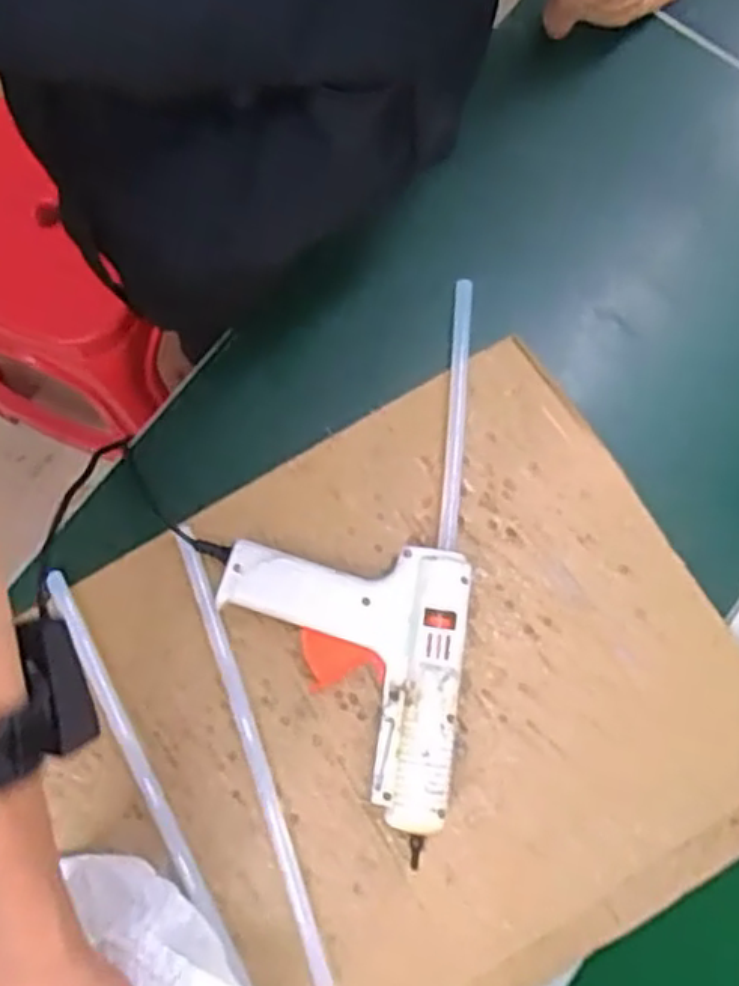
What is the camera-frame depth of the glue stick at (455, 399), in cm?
64.7
